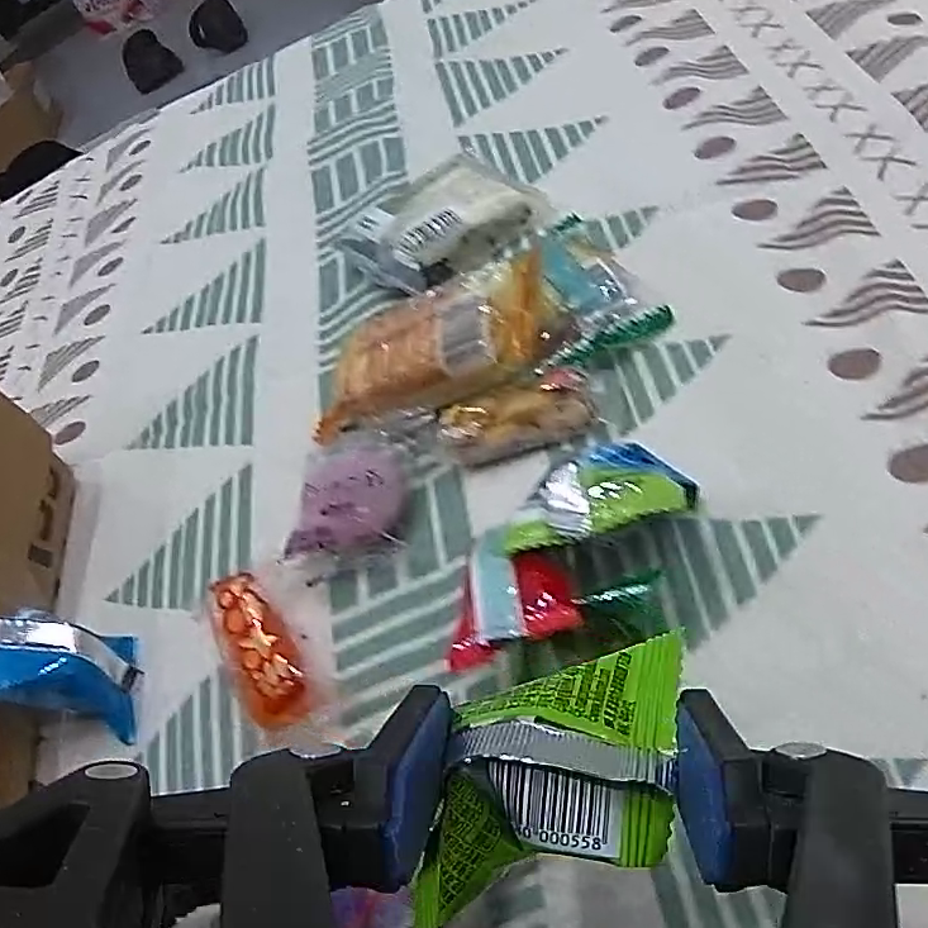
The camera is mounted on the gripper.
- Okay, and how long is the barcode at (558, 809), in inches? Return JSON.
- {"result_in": 0.6}
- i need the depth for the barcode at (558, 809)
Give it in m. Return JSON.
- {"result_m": 0.128}
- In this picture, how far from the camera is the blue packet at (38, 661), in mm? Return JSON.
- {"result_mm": 280}
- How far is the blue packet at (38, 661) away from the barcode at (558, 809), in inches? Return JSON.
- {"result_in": 9.2}
